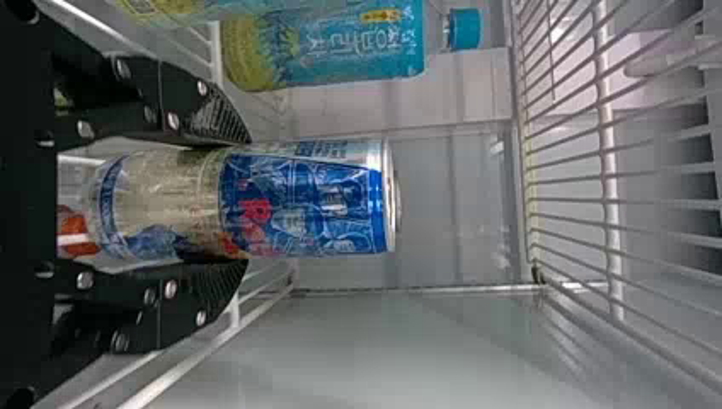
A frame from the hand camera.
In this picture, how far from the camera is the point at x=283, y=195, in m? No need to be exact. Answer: Roughly 0.14 m from the viewpoint.
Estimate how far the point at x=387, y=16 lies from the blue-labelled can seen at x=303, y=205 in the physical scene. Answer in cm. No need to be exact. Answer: About 20 cm apart.
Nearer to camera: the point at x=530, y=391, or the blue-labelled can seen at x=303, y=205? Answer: The blue-labelled can seen at x=303, y=205 is nearer the lens.
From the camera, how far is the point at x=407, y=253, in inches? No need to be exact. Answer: About 18 in.
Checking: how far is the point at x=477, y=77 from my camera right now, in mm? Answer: Its depth is about 427 mm.
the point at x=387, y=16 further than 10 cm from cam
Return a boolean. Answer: True
